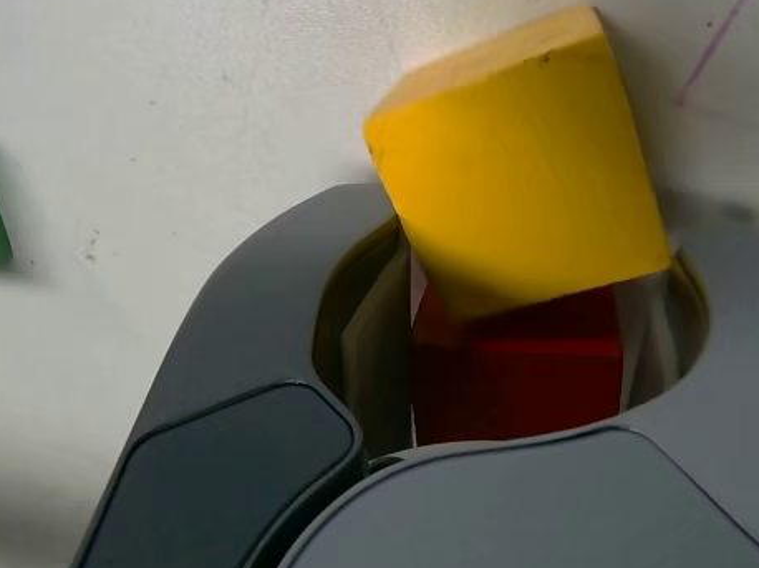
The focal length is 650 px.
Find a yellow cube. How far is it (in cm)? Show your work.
Location: (507, 154)
Opposite edges: (398, 211), (636, 132)
Size in the image = sqrt((636 - 398)^2 + (211 - 132)^2) = 251 px
Physical size: about 3.8 cm
Depth = focal length * physical size / size in the image = 650 * 3.8 / 251 = 9.8 cm
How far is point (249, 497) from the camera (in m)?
0.065
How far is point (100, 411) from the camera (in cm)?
21.5
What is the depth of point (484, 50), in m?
0.117
